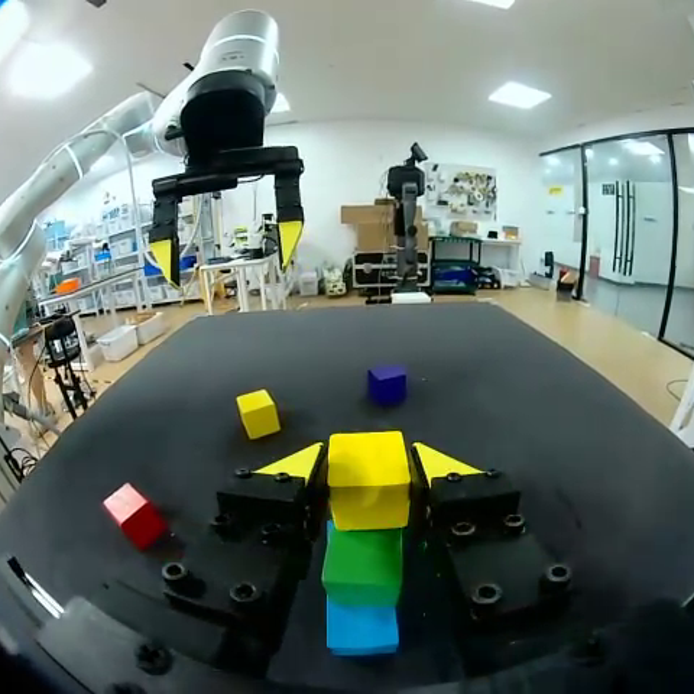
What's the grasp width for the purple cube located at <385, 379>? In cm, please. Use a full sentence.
A gripper closing on the purple cube located at <385, 379> needs an opening of about 3.6cm.
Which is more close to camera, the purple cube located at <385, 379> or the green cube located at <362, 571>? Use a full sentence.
Measured from the camera, the closer of the purple cube located at <385, 379> and the green cube located at <362, 571> is the green cube.
